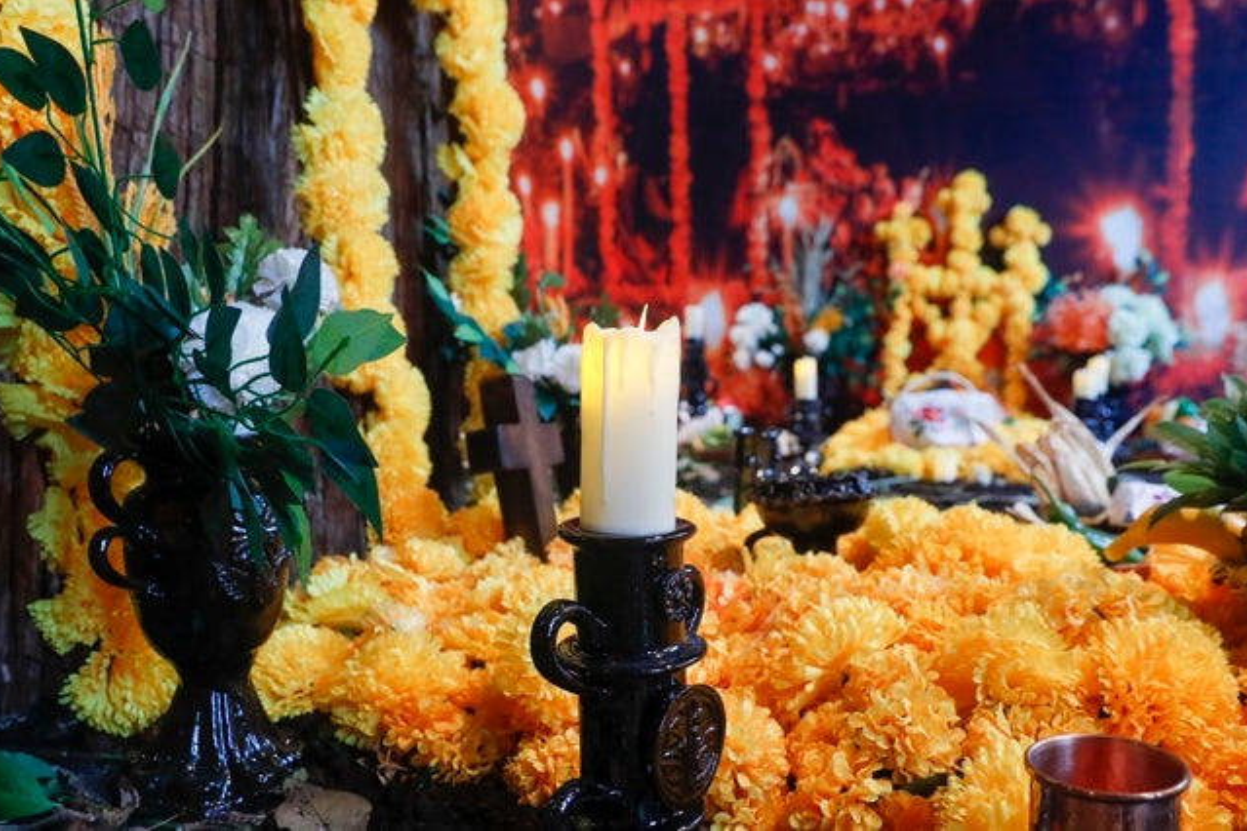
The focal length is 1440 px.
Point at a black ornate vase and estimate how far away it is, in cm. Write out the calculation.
Location: (196, 633)
Edges: (164, 461), (231, 808)
Size in the image = sqrt((231 - 164)^2 + (808 - 461)^2) = 353 px
Actual size ≈ 21.4 cm
Depth = focal length * actual size / size in the image = 1440 * 21.4 / 353 = 87.3 cm
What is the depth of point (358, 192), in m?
1.263
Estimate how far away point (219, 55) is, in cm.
119.0
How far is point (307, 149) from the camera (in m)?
1.251
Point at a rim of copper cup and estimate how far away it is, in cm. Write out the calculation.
Location: (1126, 746)
Edges: (1023, 755), (1191, 777)
Size in the image = sqrt((1191 - 1023)^2 + (777 - 755)^2) = 169 px
Actual size ≈ 8.0 cm
Depth = focal length * actual size / size in the image = 1440 * 8.0 / 169 = 68.2 cm
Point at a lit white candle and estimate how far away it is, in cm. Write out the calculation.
Location: (629, 428)
Edges: (625, 535), (643, 315)
Size in the image = sqrt((643 - 625)^2 + (535 - 315)^2) = 221 px
Actual size ≈ 11.3 cm
Depth = focal length * actual size / size in the image = 1440 * 11.3 / 221 = 73.6 cm
